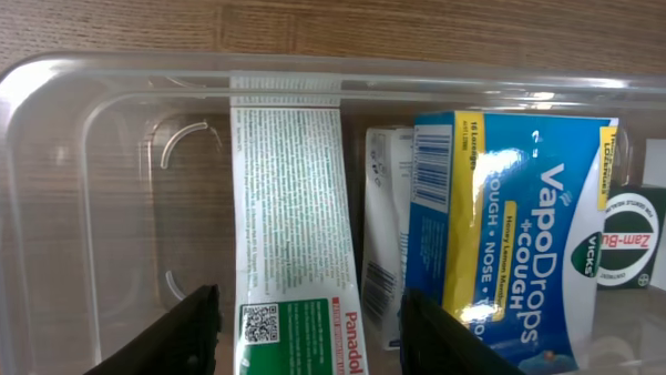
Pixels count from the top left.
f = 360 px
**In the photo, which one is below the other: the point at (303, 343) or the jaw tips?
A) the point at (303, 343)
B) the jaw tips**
A

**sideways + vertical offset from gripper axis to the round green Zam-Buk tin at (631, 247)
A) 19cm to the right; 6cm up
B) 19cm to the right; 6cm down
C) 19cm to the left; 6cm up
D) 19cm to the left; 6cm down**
B

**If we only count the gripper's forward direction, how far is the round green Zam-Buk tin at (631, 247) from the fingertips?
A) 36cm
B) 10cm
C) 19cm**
B

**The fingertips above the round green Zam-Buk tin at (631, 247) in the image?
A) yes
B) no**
B

